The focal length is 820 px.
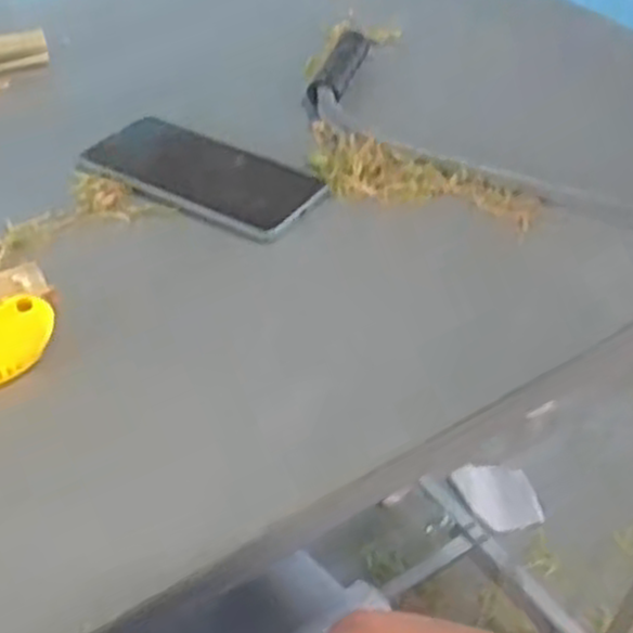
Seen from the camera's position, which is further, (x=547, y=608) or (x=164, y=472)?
(x=547, y=608)

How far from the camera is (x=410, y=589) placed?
1.264m

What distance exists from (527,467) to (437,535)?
272 mm

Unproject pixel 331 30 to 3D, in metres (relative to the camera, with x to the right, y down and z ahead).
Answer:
(0.015, -0.248, 0.752)

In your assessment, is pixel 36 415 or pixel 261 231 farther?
pixel 261 231

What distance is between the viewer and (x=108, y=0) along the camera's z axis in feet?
2.557

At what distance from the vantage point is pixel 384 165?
0.589m

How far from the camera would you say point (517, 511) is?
136.2 cm

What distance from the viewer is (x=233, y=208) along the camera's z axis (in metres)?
0.544

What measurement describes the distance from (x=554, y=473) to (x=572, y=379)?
0.173 m

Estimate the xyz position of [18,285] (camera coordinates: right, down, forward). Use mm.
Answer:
(-163, -16, 474)

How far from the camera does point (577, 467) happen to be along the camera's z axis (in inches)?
56.71

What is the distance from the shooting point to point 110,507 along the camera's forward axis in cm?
43.4

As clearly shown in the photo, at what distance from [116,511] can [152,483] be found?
0.075 ft

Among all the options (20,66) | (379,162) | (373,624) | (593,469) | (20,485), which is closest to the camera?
(373,624)

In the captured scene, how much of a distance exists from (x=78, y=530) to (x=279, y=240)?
0.212 m

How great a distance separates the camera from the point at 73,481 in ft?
1.437

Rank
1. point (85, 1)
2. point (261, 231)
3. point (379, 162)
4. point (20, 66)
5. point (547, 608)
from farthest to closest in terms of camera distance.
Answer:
point (547, 608)
point (85, 1)
point (20, 66)
point (379, 162)
point (261, 231)

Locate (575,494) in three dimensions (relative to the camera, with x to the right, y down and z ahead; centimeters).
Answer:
(46.6, 32.0, 142.6)

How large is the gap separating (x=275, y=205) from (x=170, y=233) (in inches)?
2.71

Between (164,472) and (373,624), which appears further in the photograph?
(164,472)

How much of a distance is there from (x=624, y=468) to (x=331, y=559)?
556 mm

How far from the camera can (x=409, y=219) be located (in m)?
0.556
